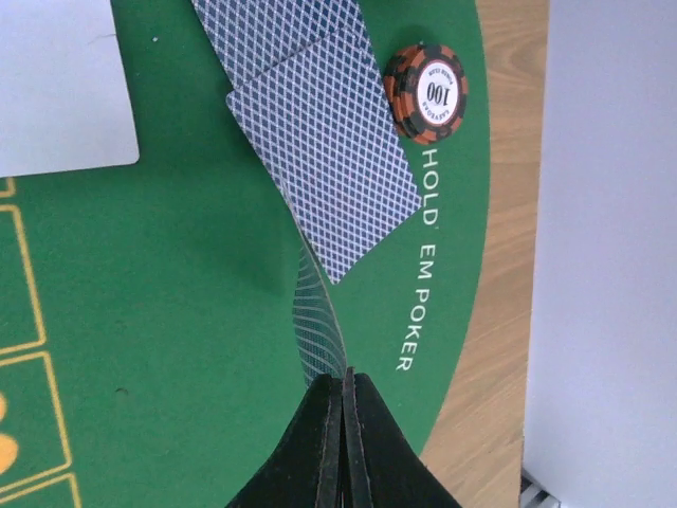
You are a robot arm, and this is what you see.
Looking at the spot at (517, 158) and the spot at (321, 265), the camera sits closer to the spot at (321, 265).
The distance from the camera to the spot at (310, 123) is 0.157 metres.
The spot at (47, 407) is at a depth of 0.130 metres.
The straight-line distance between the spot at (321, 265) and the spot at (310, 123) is 0.057 metres.
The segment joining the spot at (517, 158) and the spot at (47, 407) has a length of 0.257 metres.
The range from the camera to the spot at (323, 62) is 0.155 metres.
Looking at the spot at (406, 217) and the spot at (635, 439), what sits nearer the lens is the spot at (406, 217).
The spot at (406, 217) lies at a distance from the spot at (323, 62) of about 0.078 metres.
